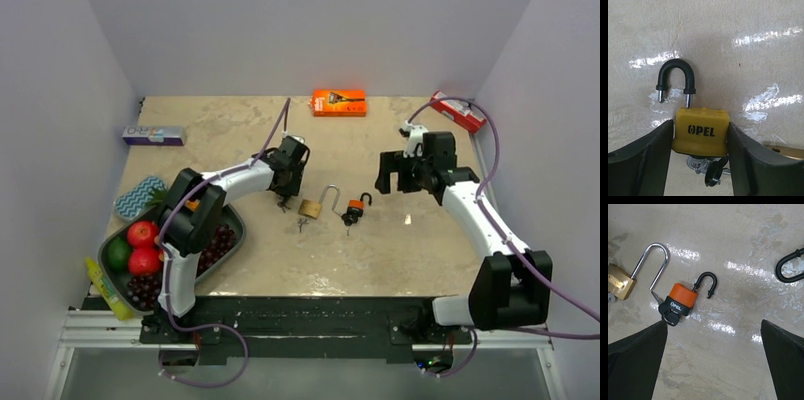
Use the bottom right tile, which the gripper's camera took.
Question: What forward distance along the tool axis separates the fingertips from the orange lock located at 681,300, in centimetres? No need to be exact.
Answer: 9 cm.

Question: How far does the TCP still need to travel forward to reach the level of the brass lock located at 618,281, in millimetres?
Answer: 134 mm.

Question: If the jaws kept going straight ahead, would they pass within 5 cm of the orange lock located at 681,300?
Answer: No.

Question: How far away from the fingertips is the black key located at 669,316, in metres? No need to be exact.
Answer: 0.15 m.

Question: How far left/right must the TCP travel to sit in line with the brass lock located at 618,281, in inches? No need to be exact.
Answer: Left: 7 in.

